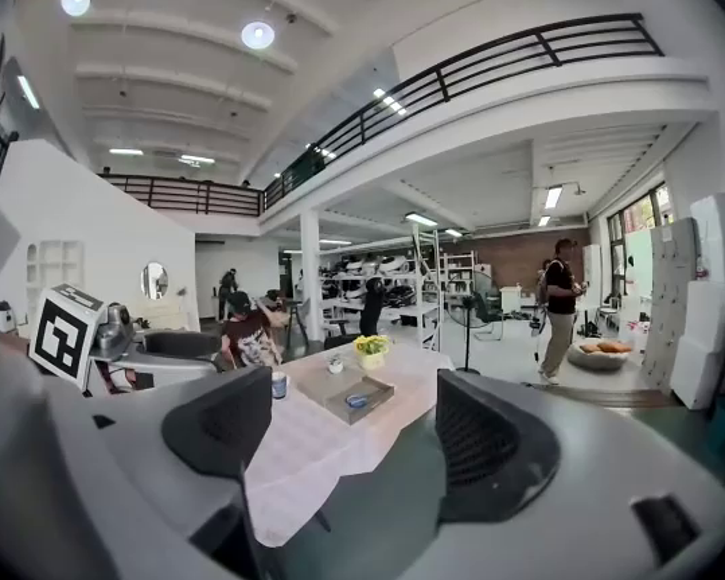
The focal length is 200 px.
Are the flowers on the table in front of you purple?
No, the flowers on the table are yellow.

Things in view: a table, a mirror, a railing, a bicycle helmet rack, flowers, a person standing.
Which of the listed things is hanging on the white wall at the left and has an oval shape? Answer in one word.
Mirror

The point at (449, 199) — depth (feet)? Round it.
12

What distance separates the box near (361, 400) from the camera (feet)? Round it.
2

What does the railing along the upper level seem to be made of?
It seems to be made of dark-painted metal.

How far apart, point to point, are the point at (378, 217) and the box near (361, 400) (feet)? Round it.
15

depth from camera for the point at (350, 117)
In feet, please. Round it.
8

